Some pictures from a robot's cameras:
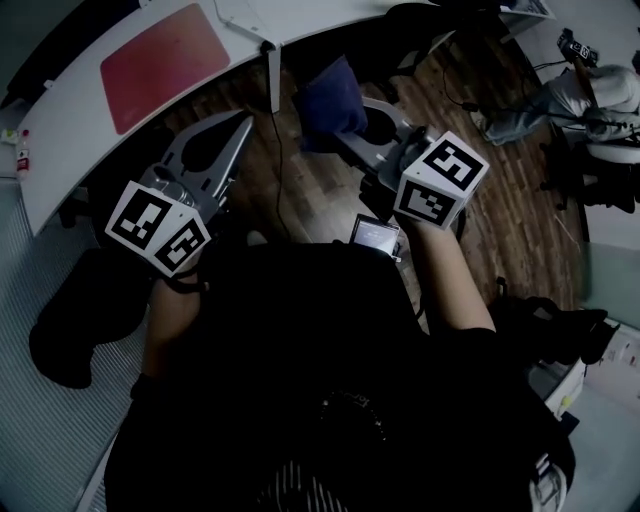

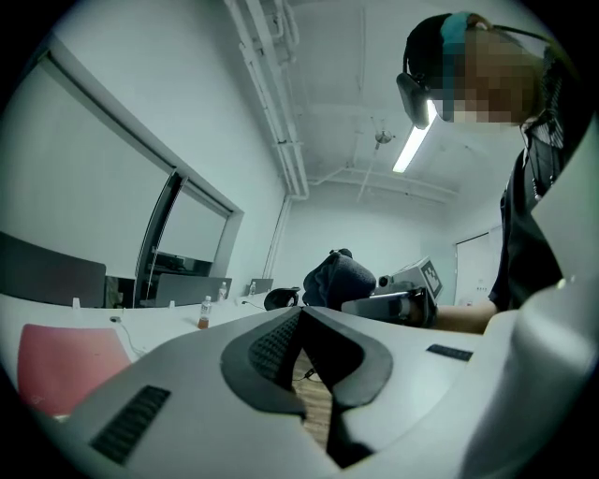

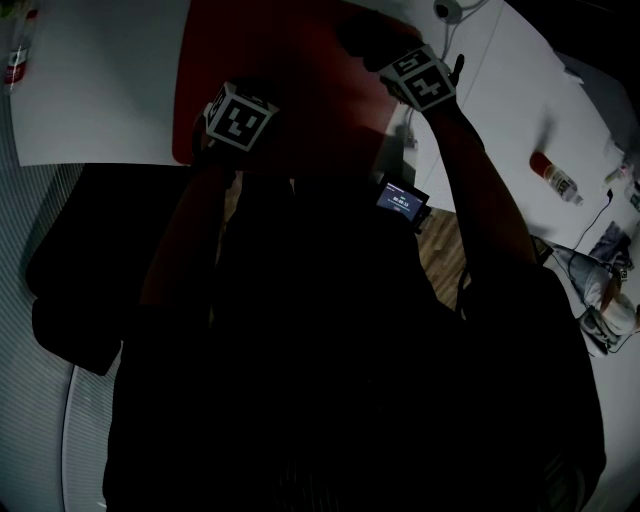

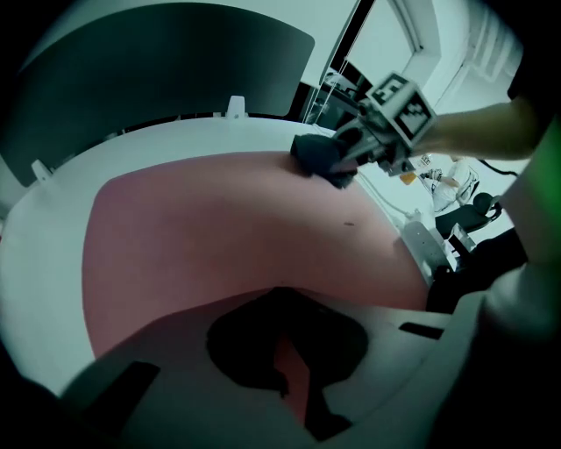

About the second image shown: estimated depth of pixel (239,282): 1.6 m
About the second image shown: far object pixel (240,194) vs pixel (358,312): pixel (240,194)
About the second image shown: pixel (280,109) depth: 1.2 m
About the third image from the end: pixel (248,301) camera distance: 1.5 m
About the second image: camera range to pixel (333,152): 2.4 m
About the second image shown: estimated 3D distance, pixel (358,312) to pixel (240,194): 1.6 m
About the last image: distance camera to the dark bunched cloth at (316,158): 0.2 m
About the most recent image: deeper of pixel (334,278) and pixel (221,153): pixel (221,153)
